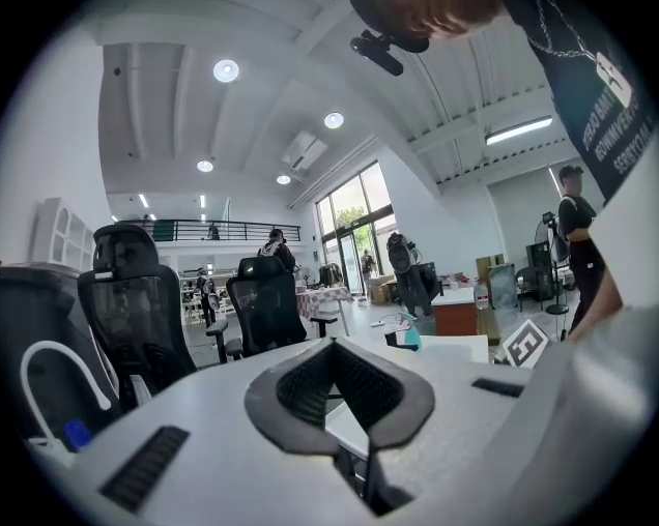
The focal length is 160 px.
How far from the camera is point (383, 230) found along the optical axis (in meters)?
4.800

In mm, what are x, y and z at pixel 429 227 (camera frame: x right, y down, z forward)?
(2554, -914, 3552)

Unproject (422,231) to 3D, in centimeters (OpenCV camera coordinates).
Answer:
(242.0, -82.6, 369.7)

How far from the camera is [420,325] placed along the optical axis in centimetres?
224.1

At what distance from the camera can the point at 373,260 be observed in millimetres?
5122

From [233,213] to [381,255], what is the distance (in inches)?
225.42

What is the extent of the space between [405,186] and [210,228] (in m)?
6.673

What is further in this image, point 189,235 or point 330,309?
point 189,235

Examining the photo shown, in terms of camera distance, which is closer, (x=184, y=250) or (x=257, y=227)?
(x=184, y=250)

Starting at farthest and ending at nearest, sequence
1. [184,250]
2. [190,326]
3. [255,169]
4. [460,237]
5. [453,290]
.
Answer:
1. [255,169]
2. [184,250]
3. [190,326]
4. [460,237]
5. [453,290]

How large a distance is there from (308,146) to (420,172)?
12.520 ft

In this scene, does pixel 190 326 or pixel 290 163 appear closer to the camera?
pixel 190 326

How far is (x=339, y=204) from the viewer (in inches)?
235.09

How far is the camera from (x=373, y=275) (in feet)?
16.867

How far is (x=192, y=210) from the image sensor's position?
14.843 feet

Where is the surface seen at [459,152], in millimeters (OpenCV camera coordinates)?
(2392, -2034, 2011)

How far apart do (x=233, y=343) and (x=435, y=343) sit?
3.458 feet

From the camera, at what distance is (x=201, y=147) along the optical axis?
3640 mm

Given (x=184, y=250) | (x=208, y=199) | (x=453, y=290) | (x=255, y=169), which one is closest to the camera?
(x=453, y=290)

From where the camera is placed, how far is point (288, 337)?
3.556ft

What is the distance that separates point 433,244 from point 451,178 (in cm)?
173.2

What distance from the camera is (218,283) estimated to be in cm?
498.2

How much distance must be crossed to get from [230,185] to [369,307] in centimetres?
664.5
